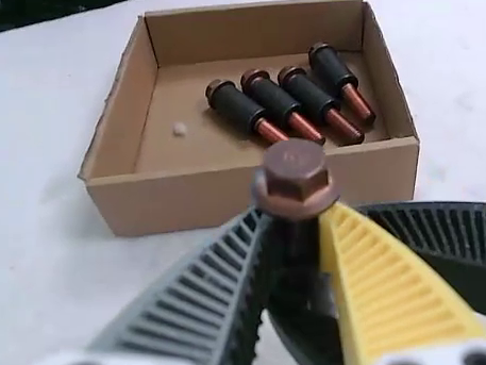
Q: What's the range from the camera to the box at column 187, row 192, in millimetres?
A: About 259 millimetres
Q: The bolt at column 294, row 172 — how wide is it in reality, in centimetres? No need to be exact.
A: About 2 centimetres
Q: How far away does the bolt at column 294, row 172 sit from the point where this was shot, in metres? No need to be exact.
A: About 0.12 metres
